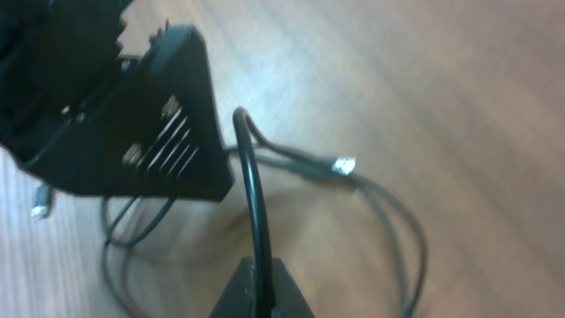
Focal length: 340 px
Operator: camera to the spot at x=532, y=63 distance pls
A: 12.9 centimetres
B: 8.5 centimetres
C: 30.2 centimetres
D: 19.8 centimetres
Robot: C: 30.2 centimetres
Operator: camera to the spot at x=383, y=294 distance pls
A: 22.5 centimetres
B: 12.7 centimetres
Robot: A: 22.5 centimetres
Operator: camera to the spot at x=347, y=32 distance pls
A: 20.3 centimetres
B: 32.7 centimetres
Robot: B: 32.7 centimetres
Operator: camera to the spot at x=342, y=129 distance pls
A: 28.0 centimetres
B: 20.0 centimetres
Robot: A: 28.0 centimetres
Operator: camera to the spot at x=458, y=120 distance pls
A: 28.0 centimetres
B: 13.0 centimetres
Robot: A: 28.0 centimetres
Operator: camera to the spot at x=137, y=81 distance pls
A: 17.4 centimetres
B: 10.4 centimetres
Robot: B: 10.4 centimetres
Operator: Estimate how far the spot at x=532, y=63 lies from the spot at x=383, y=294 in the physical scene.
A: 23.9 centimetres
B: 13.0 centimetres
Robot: A: 23.9 centimetres
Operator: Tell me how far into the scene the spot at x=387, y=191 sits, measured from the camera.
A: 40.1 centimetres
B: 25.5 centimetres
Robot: B: 25.5 centimetres
